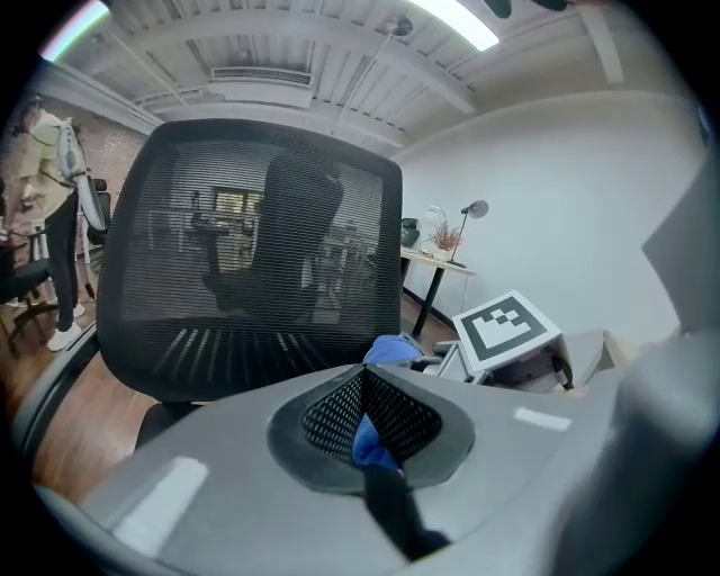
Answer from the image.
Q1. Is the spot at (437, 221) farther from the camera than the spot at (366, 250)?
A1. Yes

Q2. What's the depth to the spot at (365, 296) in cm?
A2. Approximately 26.1 centimetres

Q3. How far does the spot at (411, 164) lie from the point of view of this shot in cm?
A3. Approximately 276.8 centimetres

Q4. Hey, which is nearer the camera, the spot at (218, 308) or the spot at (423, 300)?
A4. The spot at (218, 308)

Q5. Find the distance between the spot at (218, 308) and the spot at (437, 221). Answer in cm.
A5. Approximately 144.0 centimetres

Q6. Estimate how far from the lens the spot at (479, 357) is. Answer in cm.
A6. Approximately 9.4 centimetres

